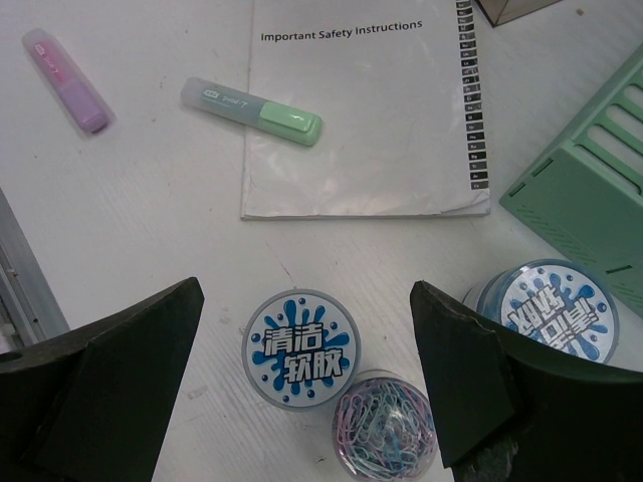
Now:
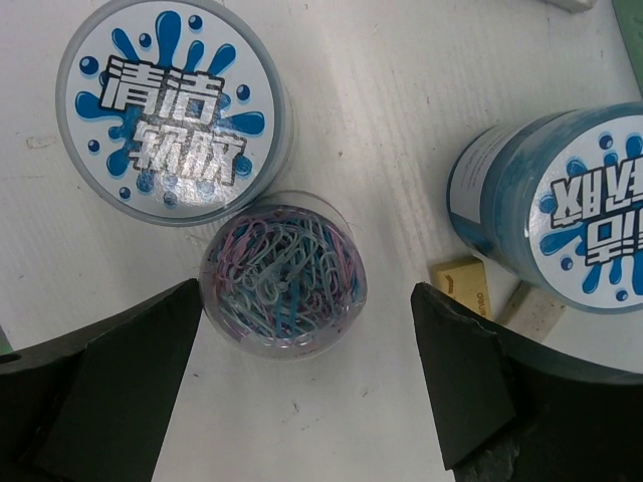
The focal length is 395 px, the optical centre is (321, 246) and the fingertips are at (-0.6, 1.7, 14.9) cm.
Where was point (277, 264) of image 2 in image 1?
[375, 419]
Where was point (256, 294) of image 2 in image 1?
[369, 445]
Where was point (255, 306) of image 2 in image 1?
[371, 455]
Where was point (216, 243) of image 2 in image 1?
[334, 418]
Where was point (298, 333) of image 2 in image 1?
[406, 466]
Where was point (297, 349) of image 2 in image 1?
[408, 479]
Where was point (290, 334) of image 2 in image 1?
[401, 469]
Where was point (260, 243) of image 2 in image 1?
[360, 409]
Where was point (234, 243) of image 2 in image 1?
[344, 415]
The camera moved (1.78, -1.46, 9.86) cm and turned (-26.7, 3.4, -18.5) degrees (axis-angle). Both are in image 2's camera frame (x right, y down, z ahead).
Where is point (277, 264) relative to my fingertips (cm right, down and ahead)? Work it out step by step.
In image 1: (375, 419)
Lens distortion: small
With the camera's turn undone = (375, 419) rotated by (26.7, -3.4, 18.5) degrees = (323, 231)
Shift in x = 323 - 277 = 46 px
Pixels from centre = 323 - 321 = 2 px
Depth = (focal length · move right - pixels from centre · move ahead) / shift = (395 · 1.78 - 2 · 9.86) / 46 = (703.1 - 19.72) / 46 = 683.38 / 46 = 14.9 cm
Right of the camera = (x - centre x) · depth / focal length = (277 - 321) · 14.9 / 395 = -1.7 cm
Down from the camera = (y - centre y) · depth / focal length = (264 - 246) · 14.9 / 395 = 0.7 cm
Offset = (right, down, depth) - fingertips = (-1.7, 0.7, 14.9) - (-0.6, 1.7, 14.9) = (-1.1, -1.0, 0.0) cm
Between the fingers? maybe
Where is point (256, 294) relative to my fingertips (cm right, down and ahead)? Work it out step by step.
In image 1: (369, 445)
Lens distortion: small
With the camera's turn undone = (369, 445) rotated by (26.7, -3.4, 18.5) degrees = (311, 250)
Shift in x = 311 - 256 = 55 px
Pixels from centre = 311 - 321 = -10 px
Depth = (focal length · move right - pixels from centre · move ahead) / shift = (395 · 1.78 - (-10) · 9.86) / 55 = (703.1 - (-98.6)) / 55 = 801.7 / 55 = 14.6 cm
Right of the camera = (x - centre x) · depth / focal length = (256 - 321) · 14.6 / 395 = -2.4 cm
Down from the camera = (y - centre y) · depth / focal length = (294 - 246) · 14.6 / 395 = 1.8 cm
Offset = (right, down, depth) - fingertips = (-2.4, 1.8, 14.6) - (-0.6, 1.7, 14.9) = (-1.8, 0.1, -0.3) cm
Between the fingers? yes
